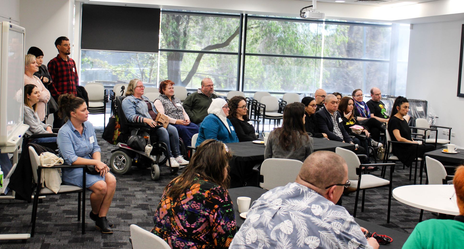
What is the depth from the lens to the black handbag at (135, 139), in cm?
532.0
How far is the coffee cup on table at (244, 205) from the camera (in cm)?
231.2
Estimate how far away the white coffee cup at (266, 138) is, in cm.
459.8
